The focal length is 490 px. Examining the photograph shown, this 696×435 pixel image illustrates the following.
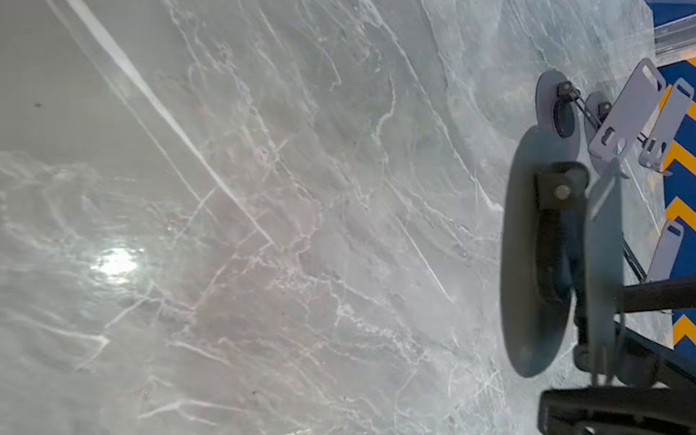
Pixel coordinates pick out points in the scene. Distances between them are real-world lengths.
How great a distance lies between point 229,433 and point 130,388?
4.2 centimetres

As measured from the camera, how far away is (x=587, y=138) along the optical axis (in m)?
0.444

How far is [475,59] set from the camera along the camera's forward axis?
1.095 feet

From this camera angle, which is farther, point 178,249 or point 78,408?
point 178,249

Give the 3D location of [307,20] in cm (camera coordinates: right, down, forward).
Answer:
(-1.7, -8.8, 24.4)

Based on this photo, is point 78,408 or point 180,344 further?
point 180,344

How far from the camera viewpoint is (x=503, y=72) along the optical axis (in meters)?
0.355

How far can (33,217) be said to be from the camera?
6.82 inches

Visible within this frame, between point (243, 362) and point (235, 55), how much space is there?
0.120m

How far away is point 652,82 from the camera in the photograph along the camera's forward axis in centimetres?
35.0

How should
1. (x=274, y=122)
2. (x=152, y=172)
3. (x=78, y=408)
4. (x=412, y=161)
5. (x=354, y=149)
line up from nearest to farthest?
(x=78, y=408) → (x=152, y=172) → (x=274, y=122) → (x=354, y=149) → (x=412, y=161)

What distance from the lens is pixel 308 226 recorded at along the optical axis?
0.235 meters

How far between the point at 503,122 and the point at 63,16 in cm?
26.6

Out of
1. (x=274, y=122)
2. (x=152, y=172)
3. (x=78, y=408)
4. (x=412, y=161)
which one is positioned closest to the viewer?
(x=78, y=408)

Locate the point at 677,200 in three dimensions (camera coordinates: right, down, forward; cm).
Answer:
(48.8, -2.4, 64.1)

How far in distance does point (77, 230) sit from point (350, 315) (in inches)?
4.60

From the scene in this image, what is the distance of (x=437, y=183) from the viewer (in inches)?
11.63

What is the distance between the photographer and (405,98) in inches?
11.18

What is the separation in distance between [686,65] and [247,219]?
73.0 centimetres

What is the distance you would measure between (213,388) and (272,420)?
30 mm

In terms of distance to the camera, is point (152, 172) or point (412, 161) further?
point (412, 161)

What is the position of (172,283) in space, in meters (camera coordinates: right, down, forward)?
(-0.062, 0.023, 0.196)

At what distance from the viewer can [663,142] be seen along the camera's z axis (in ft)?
1.404
